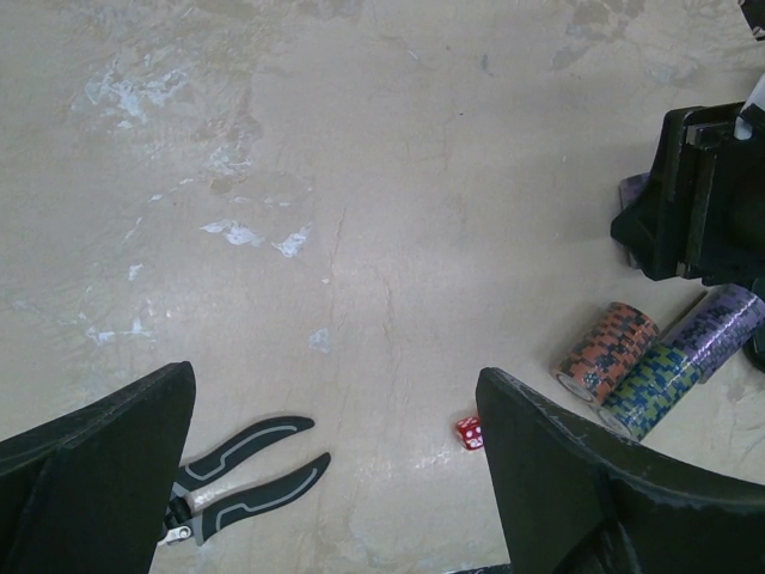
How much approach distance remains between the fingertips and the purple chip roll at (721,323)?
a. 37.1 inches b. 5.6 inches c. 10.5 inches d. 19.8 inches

b

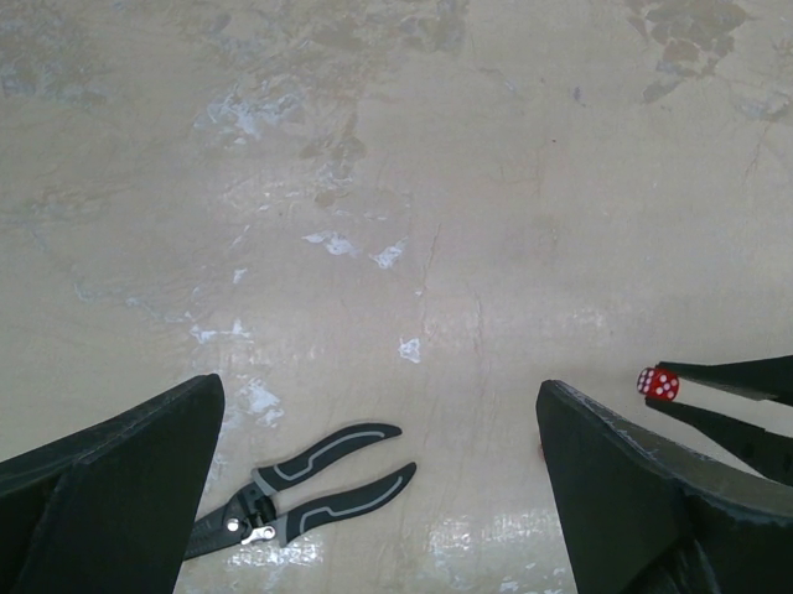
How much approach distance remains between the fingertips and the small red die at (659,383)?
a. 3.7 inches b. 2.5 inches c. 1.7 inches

a

